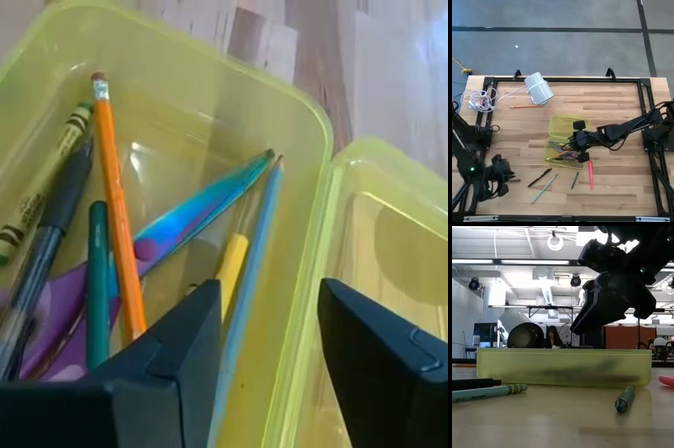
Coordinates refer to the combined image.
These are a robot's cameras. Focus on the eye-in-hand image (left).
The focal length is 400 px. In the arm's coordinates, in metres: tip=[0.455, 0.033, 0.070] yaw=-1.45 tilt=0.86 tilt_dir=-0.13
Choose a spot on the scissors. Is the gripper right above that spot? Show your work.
Scissors: at (182, 218)
Spot straight below the gripper: (208, 342)
Offset right in the picture ≈ -0.017 m
Offset up in the picture ≈ 0.051 m
Picture right, in the arm's axes = (cos(yaw), sin(yaw)) = (cos(-1.45), sin(-1.45)) = (0.121, -0.993)
Picture up, in the arm's axes = (-sin(yaw), cos(yaw)) = (0.993, 0.121)
Move = offset right × picture right + offset up × picture up = -0.017 × (0.121, -0.993) + 0.051 × (0.993, 0.121) = (0.049, 0.023) m
Target = tip + move = (0.455, 0.033) + (0.049, 0.023) = (0.504, 0.056) m
Distance to move = √(0.049² + 0.023²) = 0.054 m
Lined up (within 0.02 m)? 0.054 ≥ 0.02, so no
